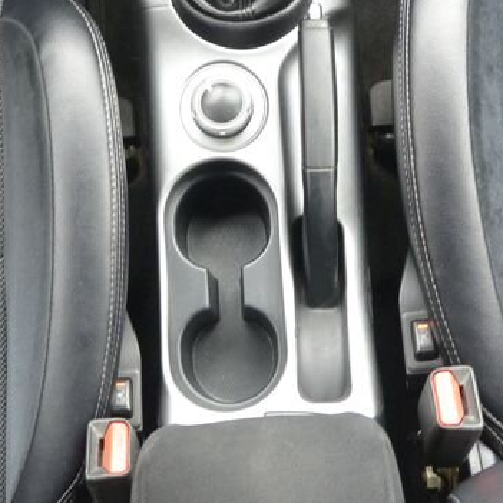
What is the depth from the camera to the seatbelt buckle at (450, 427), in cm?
80.5
